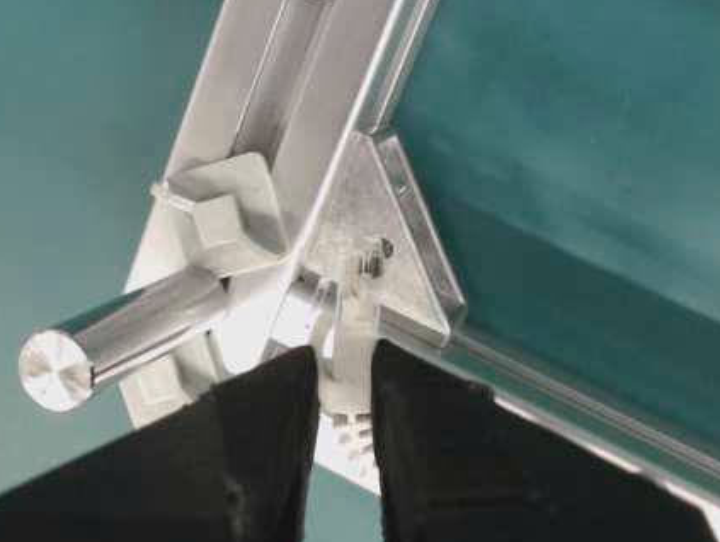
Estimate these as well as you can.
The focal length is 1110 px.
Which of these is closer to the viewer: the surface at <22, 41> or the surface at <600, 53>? surface at <600, 53>
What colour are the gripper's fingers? The gripper's fingers are black.
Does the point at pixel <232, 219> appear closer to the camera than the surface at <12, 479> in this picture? Yes.
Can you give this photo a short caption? Gripper at a metal frame corner
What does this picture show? Two dark gripper fingers hold a pale plastic piece near the corner of a shiny metal frame, with a round metal rod sticking out on the left.
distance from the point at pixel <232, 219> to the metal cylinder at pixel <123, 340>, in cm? 3.8
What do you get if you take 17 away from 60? Taking 17 away from 60 leaves 43.
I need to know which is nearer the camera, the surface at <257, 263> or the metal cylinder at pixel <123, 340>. metal cylinder at pixel <123, 340>
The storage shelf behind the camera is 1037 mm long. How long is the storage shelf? 1037 mm
